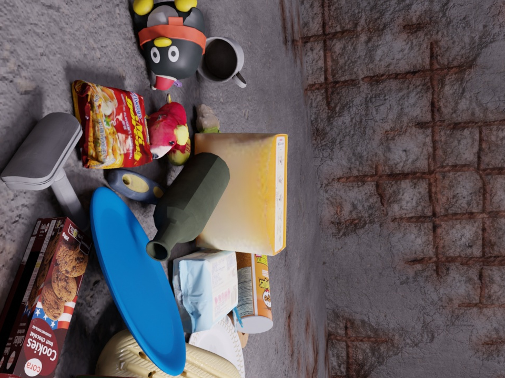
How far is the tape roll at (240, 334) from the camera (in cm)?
102.5
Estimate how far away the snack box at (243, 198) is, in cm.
79.9
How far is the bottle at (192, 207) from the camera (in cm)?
66.7
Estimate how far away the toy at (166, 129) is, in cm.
70.1
